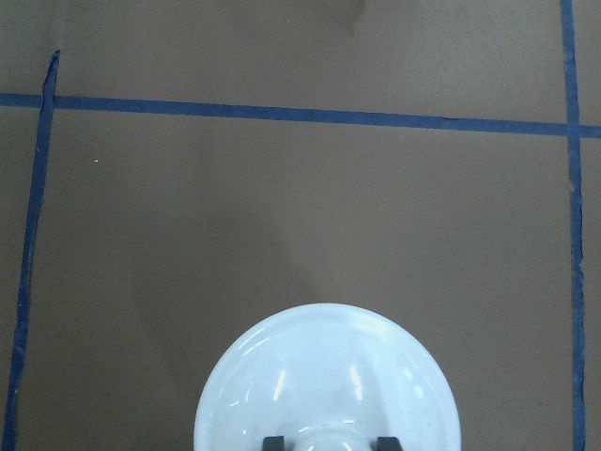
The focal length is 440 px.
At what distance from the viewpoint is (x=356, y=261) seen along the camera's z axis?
321 millimetres

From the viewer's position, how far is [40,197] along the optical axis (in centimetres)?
31.8

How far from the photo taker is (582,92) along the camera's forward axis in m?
0.34

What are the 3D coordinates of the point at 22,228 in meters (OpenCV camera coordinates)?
(-0.202, 0.001, 0.316)

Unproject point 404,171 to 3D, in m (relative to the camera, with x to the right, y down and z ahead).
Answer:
(0.078, -0.042, 0.328)

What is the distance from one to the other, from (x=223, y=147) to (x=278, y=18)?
110mm

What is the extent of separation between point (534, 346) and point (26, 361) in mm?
366

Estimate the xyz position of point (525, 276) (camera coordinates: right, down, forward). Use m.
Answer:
(0.167, 0.037, 0.323)

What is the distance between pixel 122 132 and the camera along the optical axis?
0.32 meters

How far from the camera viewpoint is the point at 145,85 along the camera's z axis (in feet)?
1.07

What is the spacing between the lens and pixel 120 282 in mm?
315

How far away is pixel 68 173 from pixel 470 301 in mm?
311

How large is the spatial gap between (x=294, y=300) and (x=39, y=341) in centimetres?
18.3

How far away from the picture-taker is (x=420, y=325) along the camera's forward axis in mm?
318

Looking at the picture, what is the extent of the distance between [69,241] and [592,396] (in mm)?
397

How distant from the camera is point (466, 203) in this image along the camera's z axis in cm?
32.7

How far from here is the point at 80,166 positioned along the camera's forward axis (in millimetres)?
321

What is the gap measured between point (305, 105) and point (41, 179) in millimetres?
202
